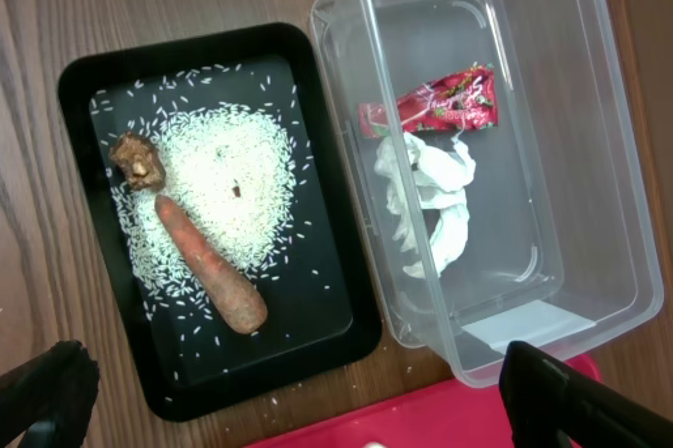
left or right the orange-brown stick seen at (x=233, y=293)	left
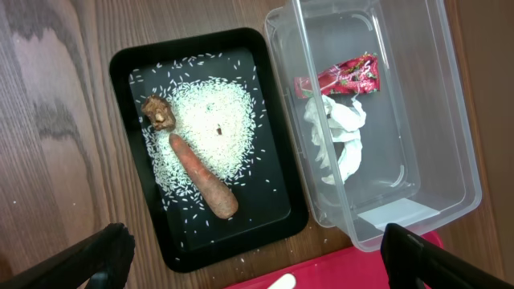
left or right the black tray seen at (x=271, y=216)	right
